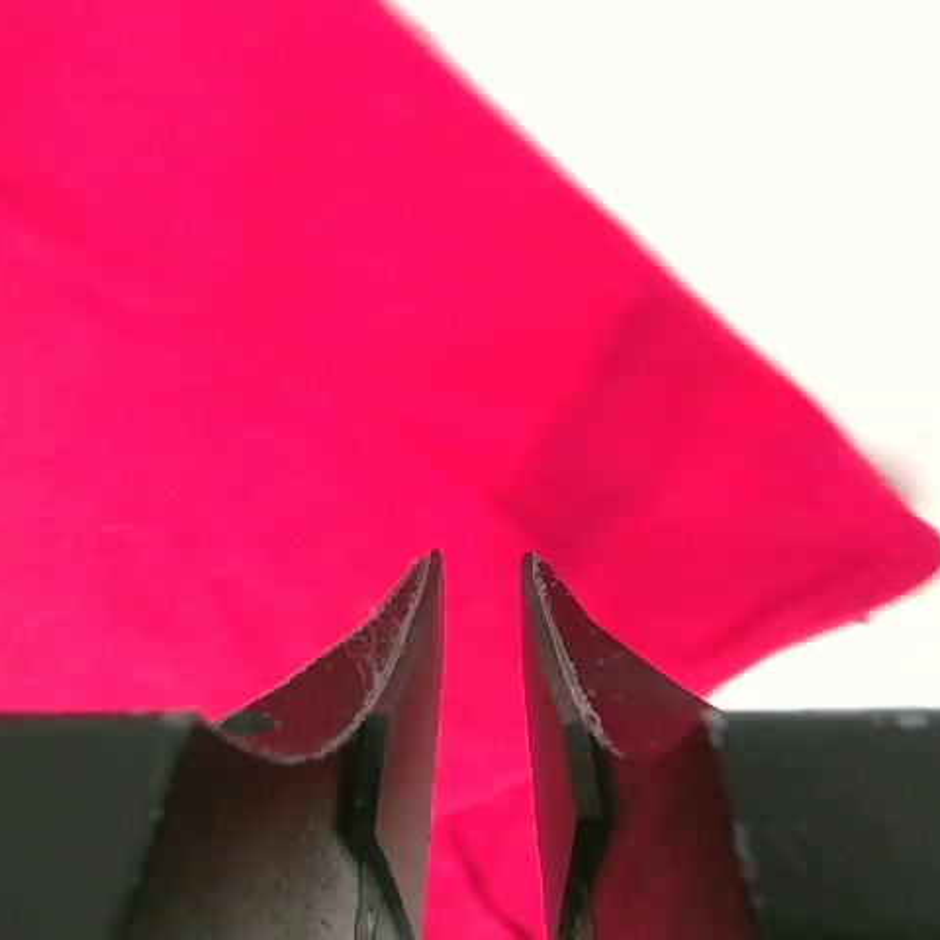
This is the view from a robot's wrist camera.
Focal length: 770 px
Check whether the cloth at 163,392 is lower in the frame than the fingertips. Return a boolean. false
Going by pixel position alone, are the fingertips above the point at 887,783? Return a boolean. true
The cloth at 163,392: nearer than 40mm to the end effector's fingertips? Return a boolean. false
